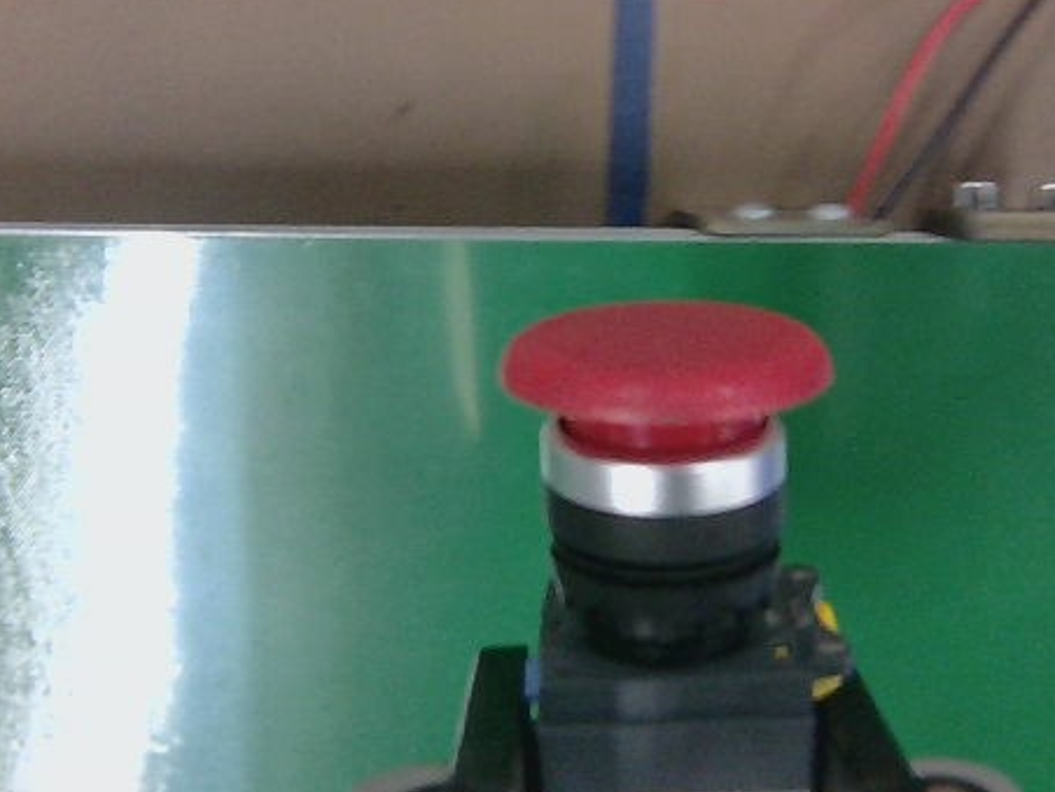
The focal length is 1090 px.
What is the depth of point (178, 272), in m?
0.20
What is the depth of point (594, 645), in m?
0.14
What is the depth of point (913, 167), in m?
0.26
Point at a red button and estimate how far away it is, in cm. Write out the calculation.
Pixel: (664, 377)
Edges: (505, 381), (829, 381)
Size in pixels = 829 − 505 = 324 px
Physical size ≈ 4.1 cm
Distance = focal length × physical size ÷ size in pixels = 1090 × 4.1 ÷ 324 = 13.8 cm
